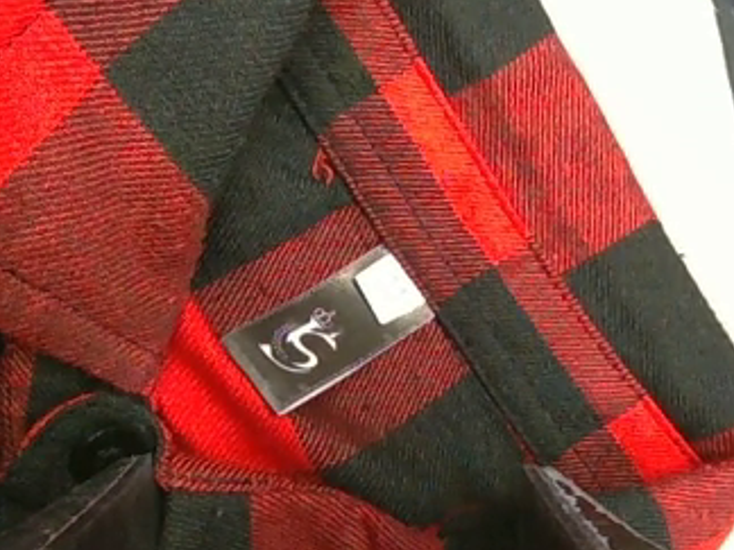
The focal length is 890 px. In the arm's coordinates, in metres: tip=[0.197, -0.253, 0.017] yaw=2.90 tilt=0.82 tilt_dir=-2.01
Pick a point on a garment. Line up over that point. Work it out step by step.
Garment: pixel (12, 123)
Going straight down, the gripper lands at: (337, 485)
Offset right in the picture ~ -0.047 m
Offset up in the picture ~ 0.053 m
Picture right, in the arm's axes = (cos(yaw), sin(yaw)) = (cos(2.90), sin(2.90)) = (-0.971, 0.239)
Picture up, in the arm's axes = (-sin(yaw), cos(yaw)) = (-0.239, -0.971)
Move = offset right * picture right + offset up * picture up = -0.047 * (-0.971, 0.239) + 0.053 * (-0.239, -0.971) = (0.033, -0.063) m
Goal = tip + move = (0.197, -0.253) + (0.033, -0.063) = (0.230, -0.316) m
Distance to move = sqrt(0.033**2 + (-0.063)**2) = 0.071 m
Already lined up (within 0.02 m)? 0.071 >= 0.02, so no
